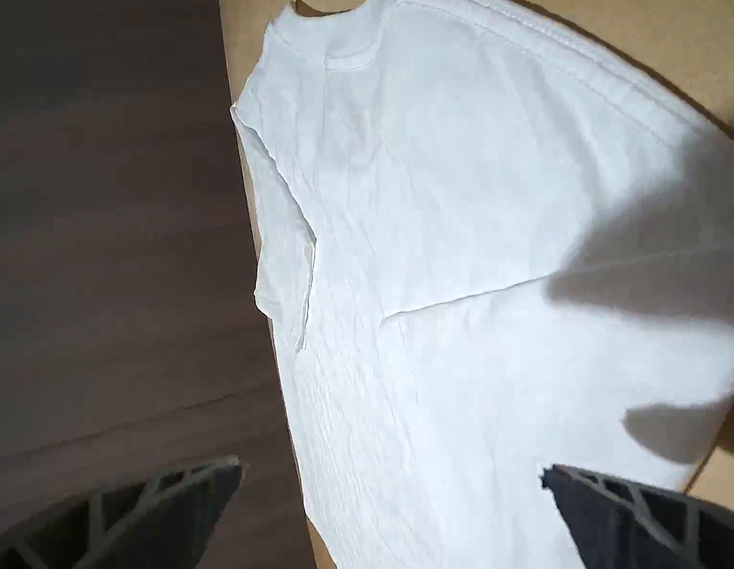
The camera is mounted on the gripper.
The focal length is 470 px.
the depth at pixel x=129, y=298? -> The depth is 41.3 inches.
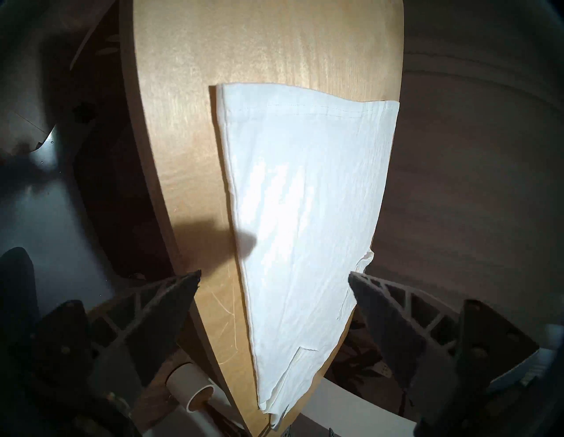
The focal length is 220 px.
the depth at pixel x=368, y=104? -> The depth is 11.3 inches.
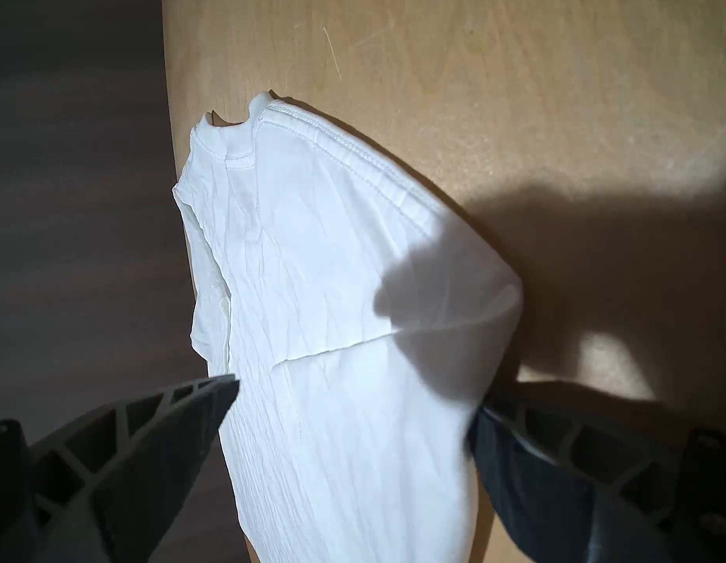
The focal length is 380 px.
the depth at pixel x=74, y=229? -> The depth is 33.5 inches.
